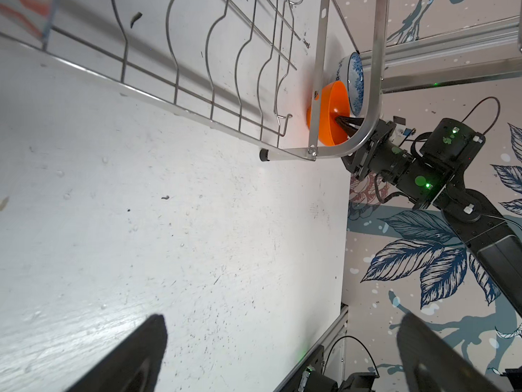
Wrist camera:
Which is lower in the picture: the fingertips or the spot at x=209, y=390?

The spot at x=209, y=390.

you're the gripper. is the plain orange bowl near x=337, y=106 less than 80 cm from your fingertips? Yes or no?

Yes.

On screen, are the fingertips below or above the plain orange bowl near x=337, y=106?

Below.

